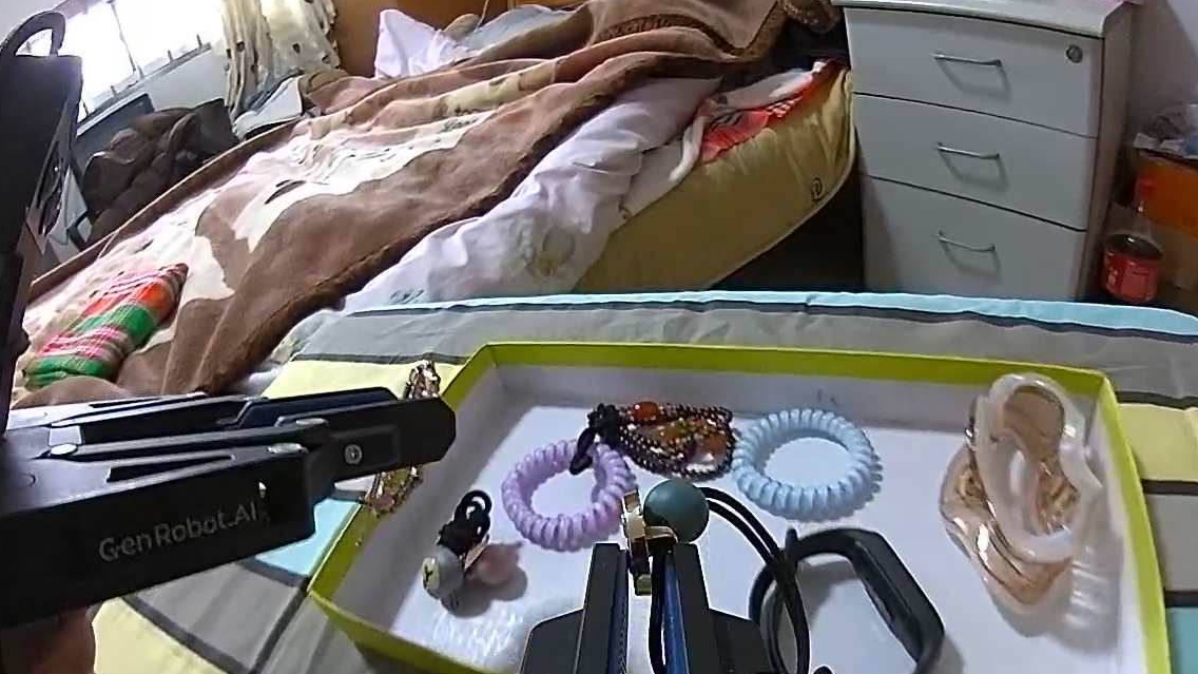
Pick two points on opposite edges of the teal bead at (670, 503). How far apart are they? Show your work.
True size ≈ 1.4 cm
Opposite edges: (649, 491), (707, 526)
Apparent size = √((707 − 649)² + (526 − 491)²) = 68 px
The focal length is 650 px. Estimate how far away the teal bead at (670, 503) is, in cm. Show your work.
Distance = focal length × true size / apparent size = 650 × 1.4 / 68 = 13.4 cm
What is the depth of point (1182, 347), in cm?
24.3
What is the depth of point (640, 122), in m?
0.776
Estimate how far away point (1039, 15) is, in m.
0.591
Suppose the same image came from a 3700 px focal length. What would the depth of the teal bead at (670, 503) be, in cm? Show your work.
Distance = focal length × true size / apparent size = 3700 × 1.4 / 68 = 76.2 cm
